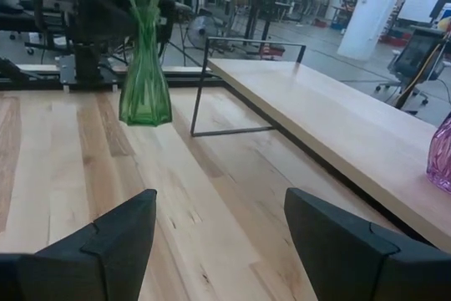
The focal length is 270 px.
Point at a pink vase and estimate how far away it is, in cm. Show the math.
Pixel: (443, 168)
Edge pixels: (444, 123), (444, 190)
Size in the image = 190 - 123 = 67 px
Real size ≈ 5.3 cm
Distance = focal length · real size / size in the image = 270 · 5.3 / 67 = 21.4 cm
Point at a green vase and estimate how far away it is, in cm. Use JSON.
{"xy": [145, 109], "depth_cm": 32.1}
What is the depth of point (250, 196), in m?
0.401
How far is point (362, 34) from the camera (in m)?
4.178
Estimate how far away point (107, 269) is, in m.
0.061
